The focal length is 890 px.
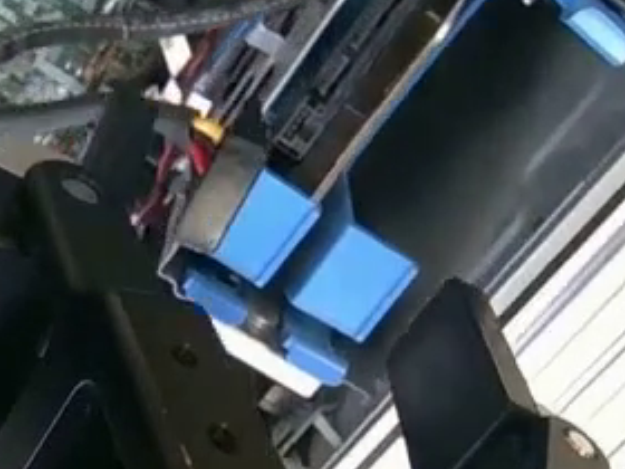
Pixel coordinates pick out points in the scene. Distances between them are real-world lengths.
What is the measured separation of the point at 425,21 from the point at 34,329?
12.9 cm

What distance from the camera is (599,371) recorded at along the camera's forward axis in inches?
16.81

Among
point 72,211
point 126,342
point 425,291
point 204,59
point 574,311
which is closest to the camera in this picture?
point 126,342

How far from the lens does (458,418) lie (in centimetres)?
13.6

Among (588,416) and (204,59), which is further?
(588,416)

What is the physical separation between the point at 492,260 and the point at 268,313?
0.059 m

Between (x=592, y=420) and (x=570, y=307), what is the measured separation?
6.6cm

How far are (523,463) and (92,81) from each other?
257 millimetres

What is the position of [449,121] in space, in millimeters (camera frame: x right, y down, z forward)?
(46, -38, 304)

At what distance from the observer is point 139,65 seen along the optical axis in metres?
0.318

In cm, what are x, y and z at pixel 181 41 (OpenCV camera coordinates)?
(-4.2, -6.1, 28.1)

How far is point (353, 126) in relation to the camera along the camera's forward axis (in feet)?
0.690

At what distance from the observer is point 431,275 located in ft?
0.818

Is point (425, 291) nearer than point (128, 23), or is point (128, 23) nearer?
point (128, 23)

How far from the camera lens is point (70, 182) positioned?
4.43 inches

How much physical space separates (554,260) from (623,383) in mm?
246

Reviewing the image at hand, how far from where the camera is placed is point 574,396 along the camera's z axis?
0.433 metres

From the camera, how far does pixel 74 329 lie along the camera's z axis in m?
0.092

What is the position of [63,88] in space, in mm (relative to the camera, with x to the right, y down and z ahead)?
(-95, -56, 334)

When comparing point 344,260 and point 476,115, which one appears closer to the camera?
point 344,260

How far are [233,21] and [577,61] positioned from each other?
0.325ft

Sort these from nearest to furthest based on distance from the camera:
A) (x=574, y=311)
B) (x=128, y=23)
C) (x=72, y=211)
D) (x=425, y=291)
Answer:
1. (x=72, y=211)
2. (x=128, y=23)
3. (x=425, y=291)
4. (x=574, y=311)

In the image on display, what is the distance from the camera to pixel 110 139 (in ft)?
0.433
